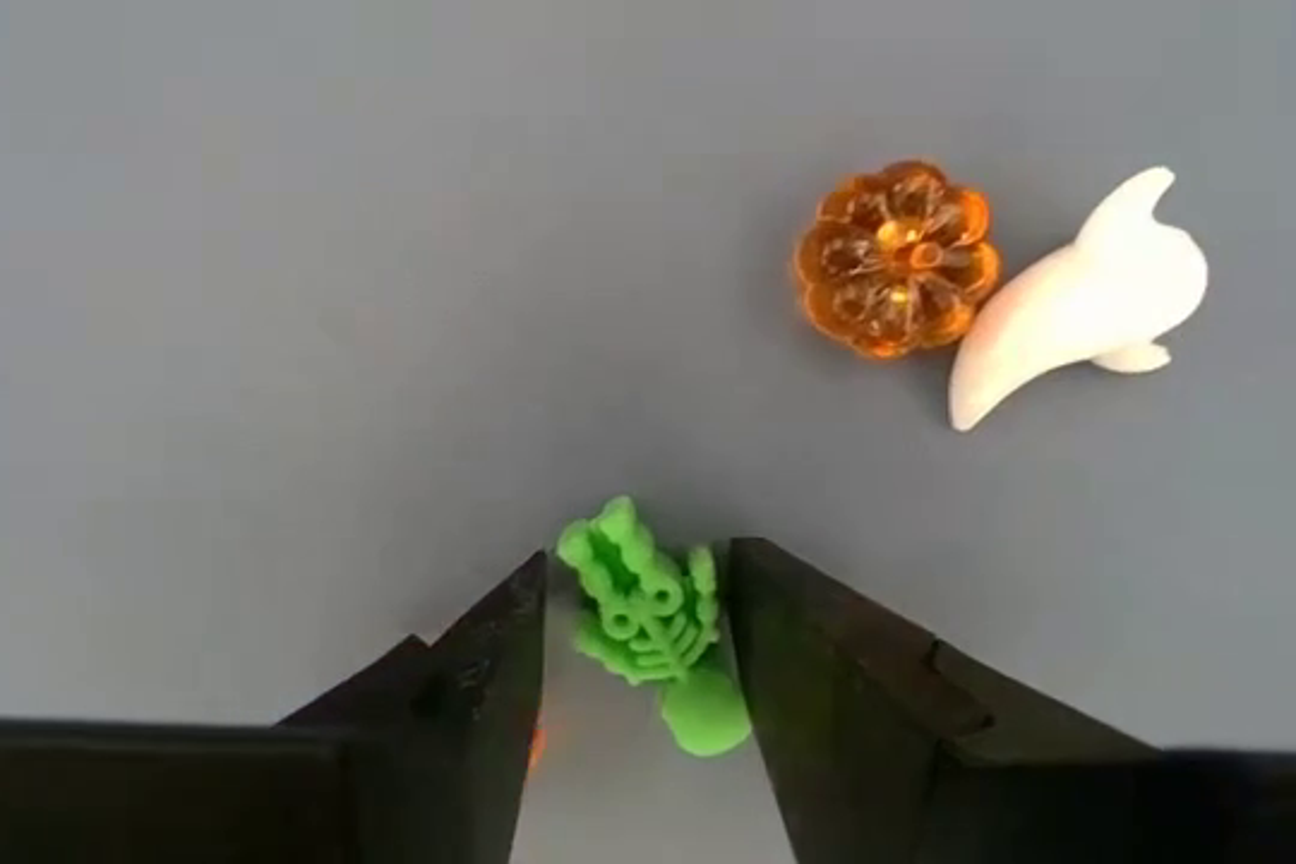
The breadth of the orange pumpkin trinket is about 2.3 cm.
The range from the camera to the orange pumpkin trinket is 9.5 cm.
